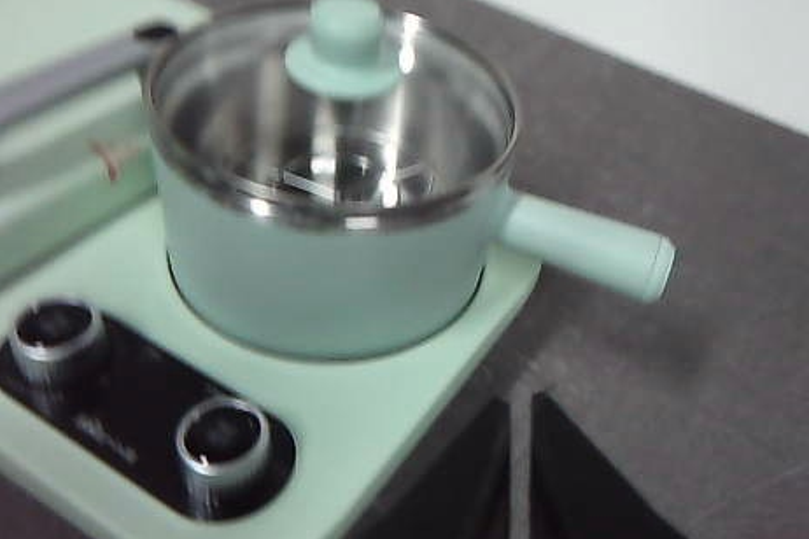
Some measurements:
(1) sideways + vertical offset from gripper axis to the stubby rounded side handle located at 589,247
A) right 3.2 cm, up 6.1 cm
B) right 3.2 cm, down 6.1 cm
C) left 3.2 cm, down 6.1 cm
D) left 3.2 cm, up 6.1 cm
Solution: B
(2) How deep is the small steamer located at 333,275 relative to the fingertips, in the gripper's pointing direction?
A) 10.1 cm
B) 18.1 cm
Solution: B
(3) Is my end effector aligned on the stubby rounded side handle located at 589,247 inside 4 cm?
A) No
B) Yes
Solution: A
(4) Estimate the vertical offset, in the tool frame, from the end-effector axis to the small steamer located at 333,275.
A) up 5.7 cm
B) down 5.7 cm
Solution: B
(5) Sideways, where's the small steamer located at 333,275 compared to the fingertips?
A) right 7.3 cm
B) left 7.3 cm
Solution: B
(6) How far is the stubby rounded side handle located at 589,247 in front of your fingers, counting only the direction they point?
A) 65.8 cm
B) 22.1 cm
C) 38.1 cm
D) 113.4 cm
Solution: B
